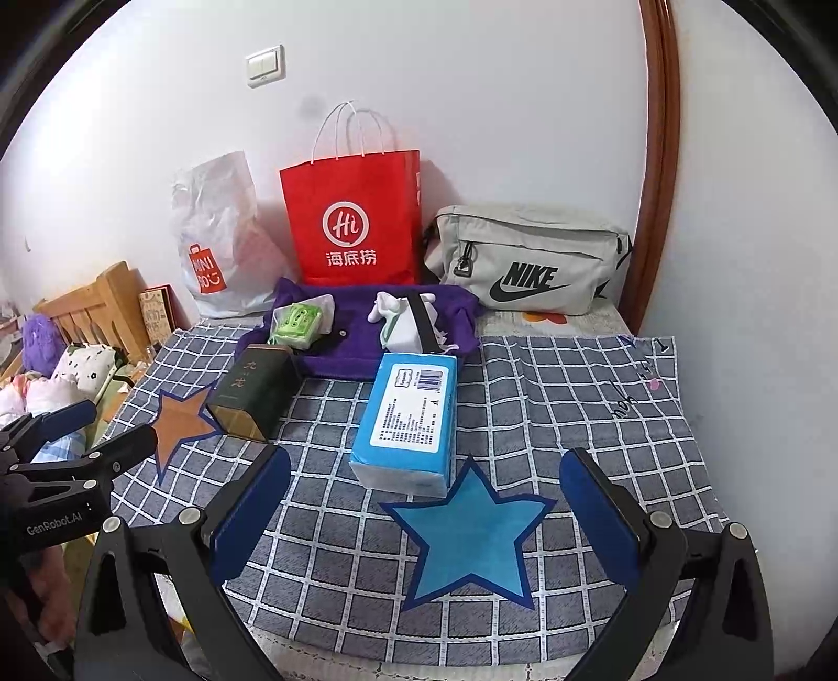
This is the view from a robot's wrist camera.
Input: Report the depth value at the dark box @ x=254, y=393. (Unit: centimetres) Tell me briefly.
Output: 34.0 centimetres, roughly.
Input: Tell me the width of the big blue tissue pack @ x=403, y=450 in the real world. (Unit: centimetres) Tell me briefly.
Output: Around 9.3 centimetres across.
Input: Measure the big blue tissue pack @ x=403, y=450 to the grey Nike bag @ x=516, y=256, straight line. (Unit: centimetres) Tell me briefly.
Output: Approximately 37.9 centimetres.
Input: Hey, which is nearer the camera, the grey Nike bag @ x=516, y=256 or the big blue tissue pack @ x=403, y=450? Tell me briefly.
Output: Closer: the big blue tissue pack
